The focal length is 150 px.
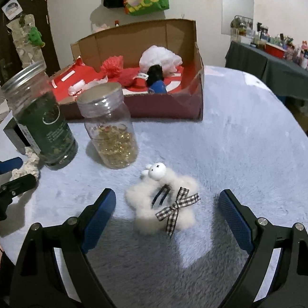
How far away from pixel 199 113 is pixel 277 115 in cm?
15.5

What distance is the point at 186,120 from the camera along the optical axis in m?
0.185

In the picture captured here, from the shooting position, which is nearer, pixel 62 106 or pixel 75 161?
pixel 75 161

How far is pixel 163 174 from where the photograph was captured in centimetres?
11.9

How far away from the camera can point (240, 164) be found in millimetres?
131

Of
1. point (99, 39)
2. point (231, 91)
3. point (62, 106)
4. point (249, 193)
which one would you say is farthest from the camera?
point (99, 39)

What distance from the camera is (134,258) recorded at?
8.9cm

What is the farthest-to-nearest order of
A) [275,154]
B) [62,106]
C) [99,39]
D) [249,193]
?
1. [99,39]
2. [62,106]
3. [275,154]
4. [249,193]

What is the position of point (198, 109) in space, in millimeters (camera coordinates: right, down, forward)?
(53, -54, 165)

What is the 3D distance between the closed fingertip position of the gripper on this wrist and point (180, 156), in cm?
3.9

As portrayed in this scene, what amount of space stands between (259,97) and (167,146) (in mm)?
227

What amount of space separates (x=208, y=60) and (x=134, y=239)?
4.650 ft

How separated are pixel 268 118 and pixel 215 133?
11.3cm

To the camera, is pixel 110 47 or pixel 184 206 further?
pixel 110 47

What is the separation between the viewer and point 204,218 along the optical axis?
104mm

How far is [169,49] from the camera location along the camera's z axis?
311 mm

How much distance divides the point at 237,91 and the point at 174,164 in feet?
0.709

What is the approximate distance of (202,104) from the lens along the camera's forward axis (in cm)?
15.9

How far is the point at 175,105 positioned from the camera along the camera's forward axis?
166 mm

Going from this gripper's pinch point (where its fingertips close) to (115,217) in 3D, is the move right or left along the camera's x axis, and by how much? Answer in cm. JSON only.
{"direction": "left", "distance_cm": 4.5}

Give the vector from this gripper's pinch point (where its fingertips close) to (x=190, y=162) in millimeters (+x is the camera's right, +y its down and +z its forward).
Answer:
(24, -25, 12)

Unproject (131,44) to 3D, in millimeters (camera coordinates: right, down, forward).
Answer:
(-70, -299, 318)

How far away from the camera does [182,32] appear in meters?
0.268

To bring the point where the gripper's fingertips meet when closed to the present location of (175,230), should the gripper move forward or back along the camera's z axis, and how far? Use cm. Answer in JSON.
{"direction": "back", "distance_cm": 2.8}

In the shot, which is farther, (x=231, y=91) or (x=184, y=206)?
(x=231, y=91)

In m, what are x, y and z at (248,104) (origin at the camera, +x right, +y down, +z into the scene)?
(0.162, -0.085, 0.203)

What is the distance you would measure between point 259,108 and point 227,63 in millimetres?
1199
